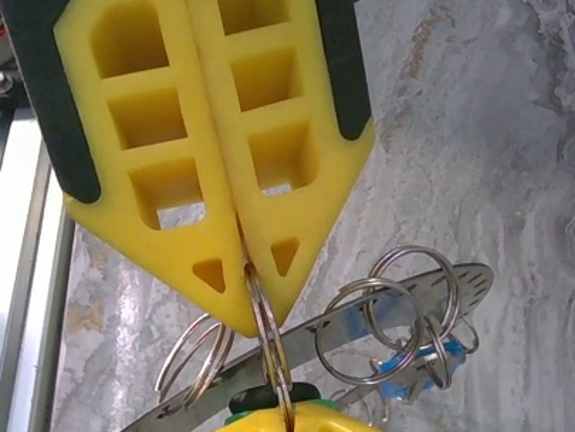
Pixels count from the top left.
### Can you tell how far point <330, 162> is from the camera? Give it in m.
Depth: 0.092 m.

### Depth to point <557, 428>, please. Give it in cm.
Its depth is about 22.7 cm.

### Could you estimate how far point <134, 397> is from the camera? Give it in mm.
Its depth is about 243 mm.

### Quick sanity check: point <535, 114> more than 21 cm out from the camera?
Yes.

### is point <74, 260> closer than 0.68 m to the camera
Yes.

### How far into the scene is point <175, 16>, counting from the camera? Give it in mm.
I'd say 83 mm.

